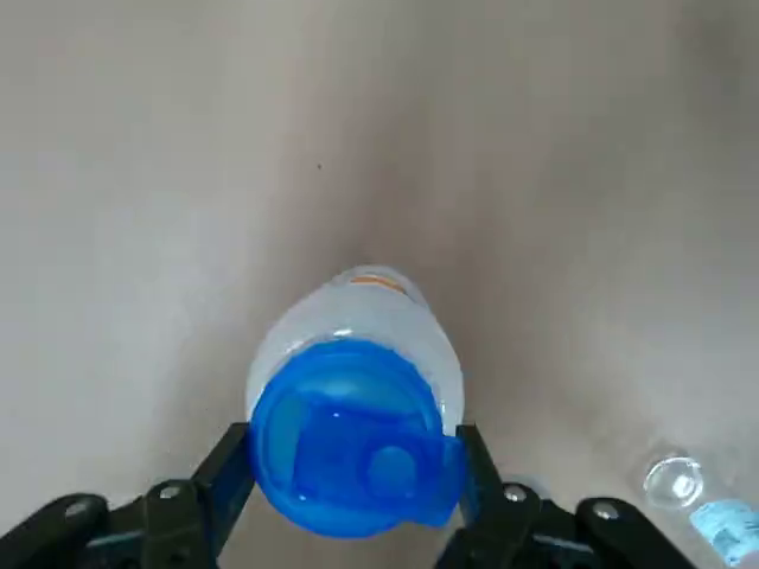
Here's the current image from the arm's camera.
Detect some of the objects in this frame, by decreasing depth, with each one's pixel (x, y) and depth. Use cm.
clear plastic bottle: [689, 492], 42.7 cm
clear plastic bottle: [378, 304], 17.0 cm

